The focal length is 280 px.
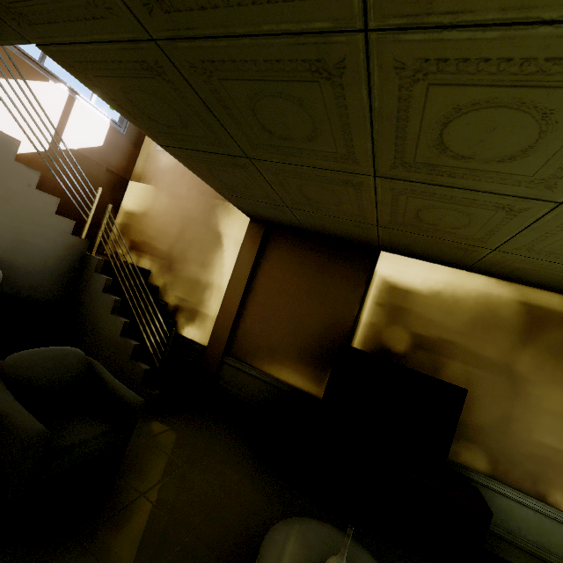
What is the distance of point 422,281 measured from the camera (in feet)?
11.5

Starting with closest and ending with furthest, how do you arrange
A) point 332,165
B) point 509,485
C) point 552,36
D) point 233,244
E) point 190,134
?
point 552,36
point 332,165
point 190,134
point 509,485
point 233,244

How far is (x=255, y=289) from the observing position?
4.26 m

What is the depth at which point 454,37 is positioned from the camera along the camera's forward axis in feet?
2.91

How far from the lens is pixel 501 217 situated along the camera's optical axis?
6.15 feet

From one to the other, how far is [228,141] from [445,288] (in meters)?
2.95

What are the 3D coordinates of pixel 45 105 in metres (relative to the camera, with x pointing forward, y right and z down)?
(4.06, -3.41, -2.54)

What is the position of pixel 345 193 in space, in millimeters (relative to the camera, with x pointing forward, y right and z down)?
(2320, 526, -721)

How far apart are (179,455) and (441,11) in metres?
3.55

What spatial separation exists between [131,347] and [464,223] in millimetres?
3861

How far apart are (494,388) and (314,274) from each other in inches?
95.9

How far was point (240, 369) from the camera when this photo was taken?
413cm

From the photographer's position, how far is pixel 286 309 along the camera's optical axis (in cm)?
405

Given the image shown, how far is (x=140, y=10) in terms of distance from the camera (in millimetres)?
1187

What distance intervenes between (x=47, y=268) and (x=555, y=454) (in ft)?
20.7

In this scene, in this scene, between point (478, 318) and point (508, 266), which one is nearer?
point (508, 266)

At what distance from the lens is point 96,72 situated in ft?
5.77

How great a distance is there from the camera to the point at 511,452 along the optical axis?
9.75 ft

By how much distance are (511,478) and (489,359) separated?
1.20 meters

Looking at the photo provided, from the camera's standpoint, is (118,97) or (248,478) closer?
(118,97)

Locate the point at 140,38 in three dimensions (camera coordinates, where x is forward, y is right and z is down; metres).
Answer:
(1.34, -0.67, -1.16)

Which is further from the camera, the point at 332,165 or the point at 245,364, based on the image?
the point at 245,364

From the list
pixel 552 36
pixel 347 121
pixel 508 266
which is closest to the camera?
pixel 552 36
